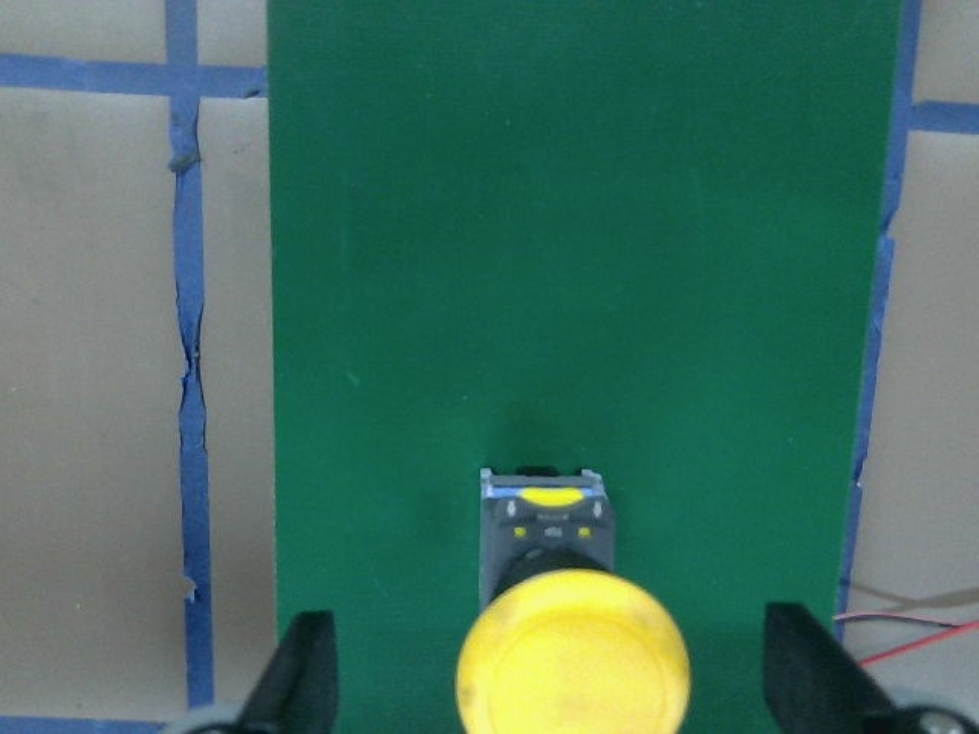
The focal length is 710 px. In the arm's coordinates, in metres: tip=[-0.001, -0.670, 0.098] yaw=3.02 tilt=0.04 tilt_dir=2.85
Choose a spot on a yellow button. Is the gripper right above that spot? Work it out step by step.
Yellow button: at (575, 653)
Spot straight below the gripper: (545, 623)
Offset right in the picture: about 0.003 m
Offset up in the picture: about 0.005 m (measured parallel to the ground, though from here the point appears below the landing spot)
Picture right, in the arm's axes = (cos(yaw), sin(yaw)) = (cos(3.02), sin(3.02)) = (-0.993, 0.121)
Picture up, in the arm's axes = (-sin(yaw), cos(yaw)) = (-0.121, -0.993)
Move = offset right * picture right + offset up * picture up = 0.003 * (-0.993, 0.121) + 0.005 * (-0.121, -0.993) = (-0.004, -0.005) m
Target = tip + move = (-0.001, -0.670) + (-0.004, -0.005) = (-0.005, -0.675) m
Distance to move = sqrt((-0.004)^2 + (-0.005)^2) = 0.006 m
Lined up (within 0.02 m)? 0.006 < 0.02, so yes
